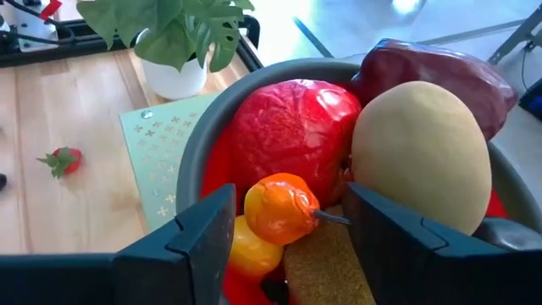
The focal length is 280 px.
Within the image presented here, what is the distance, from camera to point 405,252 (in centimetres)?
6.7

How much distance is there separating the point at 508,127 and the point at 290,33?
1.704m

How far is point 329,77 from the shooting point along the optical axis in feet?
0.660

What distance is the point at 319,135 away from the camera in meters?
0.132

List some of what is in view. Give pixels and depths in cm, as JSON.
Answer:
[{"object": "small orange fruit", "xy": [281, 207], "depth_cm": 11.7}, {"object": "pale green stand", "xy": [152, 161], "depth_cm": 22.3}, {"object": "plant", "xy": [173, 30], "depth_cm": 27.3}]

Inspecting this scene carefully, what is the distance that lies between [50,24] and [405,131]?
57.1 cm

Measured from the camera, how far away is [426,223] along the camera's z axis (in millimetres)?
72

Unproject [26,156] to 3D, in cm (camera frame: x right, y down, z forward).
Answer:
(-30.9, 0.7, 34.7)

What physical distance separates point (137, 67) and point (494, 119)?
49.0cm

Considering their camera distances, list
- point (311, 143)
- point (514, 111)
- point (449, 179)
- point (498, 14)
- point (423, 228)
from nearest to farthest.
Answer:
1. point (423, 228)
2. point (449, 179)
3. point (311, 143)
4. point (514, 111)
5. point (498, 14)

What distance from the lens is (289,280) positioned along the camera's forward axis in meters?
0.124

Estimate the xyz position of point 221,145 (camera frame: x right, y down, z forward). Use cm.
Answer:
(-2.7, -0.3, 15.6)

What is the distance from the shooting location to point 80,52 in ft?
1.505

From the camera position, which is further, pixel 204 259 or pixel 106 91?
pixel 106 91

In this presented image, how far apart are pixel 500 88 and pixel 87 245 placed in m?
0.383

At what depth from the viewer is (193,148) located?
0.471 feet

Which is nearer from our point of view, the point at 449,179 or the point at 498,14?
the point at 449,179

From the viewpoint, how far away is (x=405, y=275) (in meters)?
0.068
